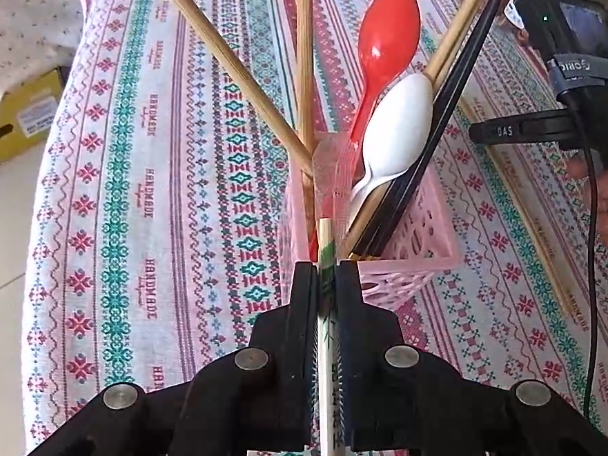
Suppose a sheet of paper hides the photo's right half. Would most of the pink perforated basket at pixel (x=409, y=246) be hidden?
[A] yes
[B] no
A

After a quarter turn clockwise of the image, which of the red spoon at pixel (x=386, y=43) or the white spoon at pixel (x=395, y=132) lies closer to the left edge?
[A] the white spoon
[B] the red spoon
A

